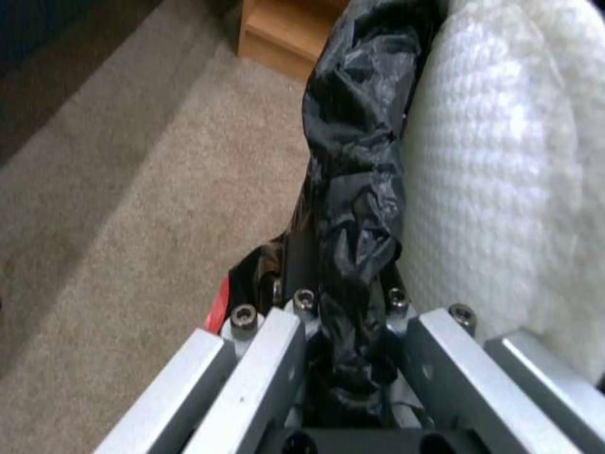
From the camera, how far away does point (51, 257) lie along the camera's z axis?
39.2cm

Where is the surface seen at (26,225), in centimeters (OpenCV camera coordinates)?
(-36.2, 0.0, 40.2)

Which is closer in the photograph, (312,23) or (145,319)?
(145,319)

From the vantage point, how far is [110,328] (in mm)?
375

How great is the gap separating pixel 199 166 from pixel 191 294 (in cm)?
19.0

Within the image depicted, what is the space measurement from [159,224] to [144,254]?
0.04 metres

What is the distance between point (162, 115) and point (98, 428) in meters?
0.40

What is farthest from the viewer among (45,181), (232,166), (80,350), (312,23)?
(312,23)

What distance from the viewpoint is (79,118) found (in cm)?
50.8

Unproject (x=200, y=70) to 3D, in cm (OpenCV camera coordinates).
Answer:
(-21.9, -25.2, 66.9)

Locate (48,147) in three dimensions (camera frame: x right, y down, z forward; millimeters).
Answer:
(-386, -90, 467)

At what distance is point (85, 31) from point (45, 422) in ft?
1.85

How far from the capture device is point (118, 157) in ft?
1.63

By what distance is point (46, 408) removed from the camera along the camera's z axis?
31.9 centimetres

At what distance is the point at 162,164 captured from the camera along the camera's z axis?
0.52 meters

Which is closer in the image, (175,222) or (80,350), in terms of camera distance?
(80,350)

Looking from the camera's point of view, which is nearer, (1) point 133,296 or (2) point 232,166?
(1) point 133,296

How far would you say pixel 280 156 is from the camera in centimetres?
61.8

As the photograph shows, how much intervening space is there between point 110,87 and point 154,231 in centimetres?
26.4

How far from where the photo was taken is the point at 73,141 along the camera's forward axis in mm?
485

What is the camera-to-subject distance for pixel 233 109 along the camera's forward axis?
2.105 ft

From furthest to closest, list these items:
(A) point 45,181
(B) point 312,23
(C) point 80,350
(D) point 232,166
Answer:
(B) point 312,23 → (D) point 232,166 → (A) point 45,181 → (C) point 80,350

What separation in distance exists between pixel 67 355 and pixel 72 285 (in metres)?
0.07
